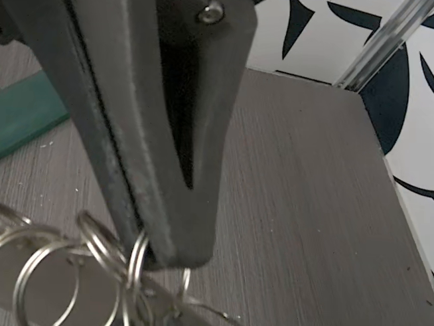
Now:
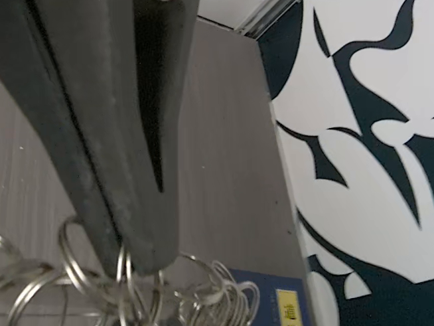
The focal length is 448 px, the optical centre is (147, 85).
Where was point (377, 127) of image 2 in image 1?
out of view
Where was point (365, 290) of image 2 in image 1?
out of view
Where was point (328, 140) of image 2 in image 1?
out of view
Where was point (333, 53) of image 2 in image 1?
out of view
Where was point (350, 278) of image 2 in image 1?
out of view
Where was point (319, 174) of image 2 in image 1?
out of view
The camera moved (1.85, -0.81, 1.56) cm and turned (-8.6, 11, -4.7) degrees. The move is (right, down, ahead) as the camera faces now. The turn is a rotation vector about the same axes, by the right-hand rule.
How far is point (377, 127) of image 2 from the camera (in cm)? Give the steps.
Same point in image 1: out of view, so can't triangulate
Estimated depth ~ 63.1 cm
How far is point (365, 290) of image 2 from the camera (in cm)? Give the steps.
Same point in image 1: out of view, so can't triangulate
Estimated depth ~ 59.2 cm
